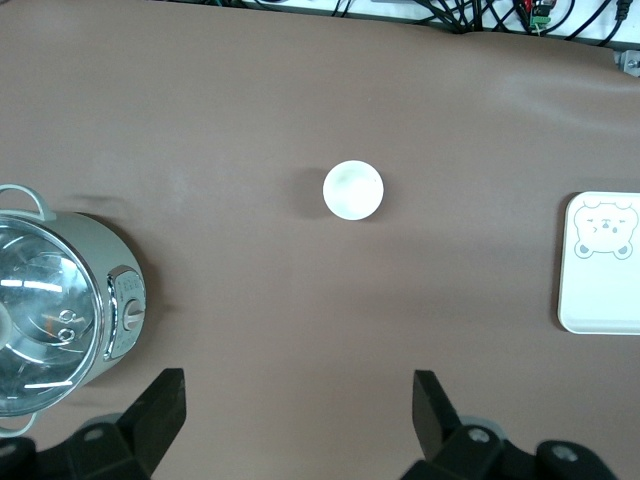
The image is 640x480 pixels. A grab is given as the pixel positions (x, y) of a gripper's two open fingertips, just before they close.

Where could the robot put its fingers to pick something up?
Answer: [[332, 165], [367, 219]]

